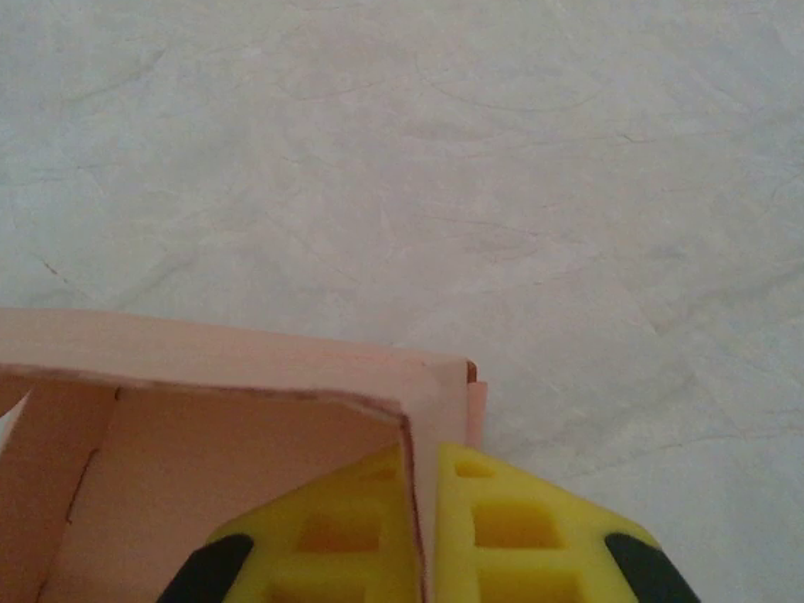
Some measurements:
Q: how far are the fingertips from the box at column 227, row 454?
About 142 mm.
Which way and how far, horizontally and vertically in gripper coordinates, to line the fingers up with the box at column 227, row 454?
73 mm to the left and 84 mm down.
